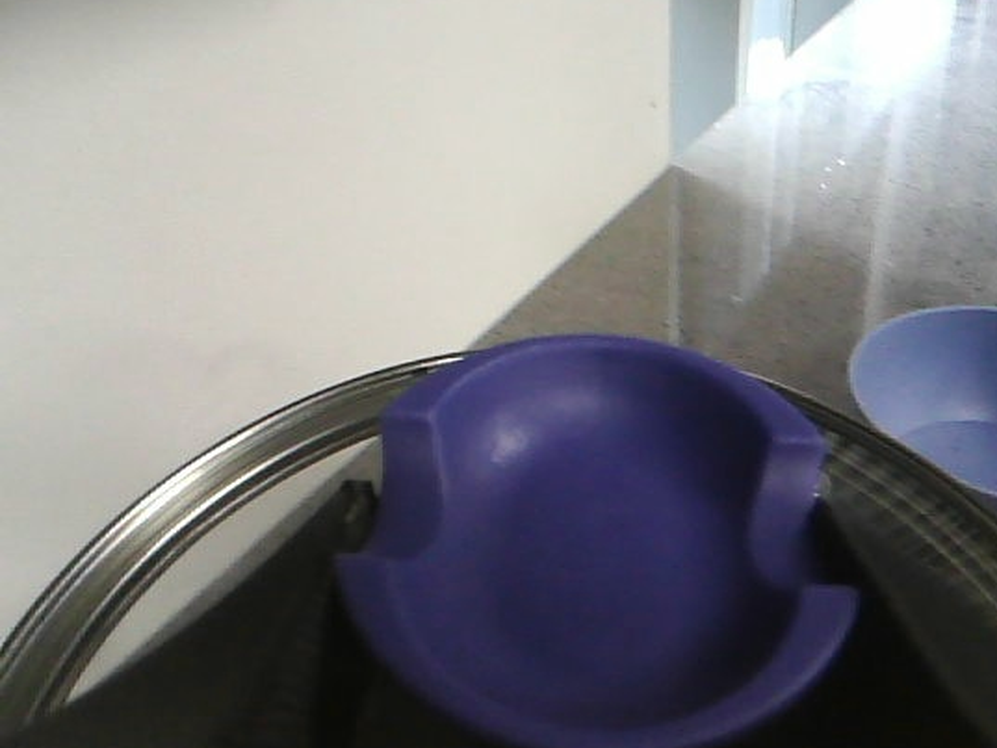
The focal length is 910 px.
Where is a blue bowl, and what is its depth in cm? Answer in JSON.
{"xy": [587, 576], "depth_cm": 11.0}
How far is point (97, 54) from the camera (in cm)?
32.4
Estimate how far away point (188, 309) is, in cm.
37.7
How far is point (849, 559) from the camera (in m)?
0.096
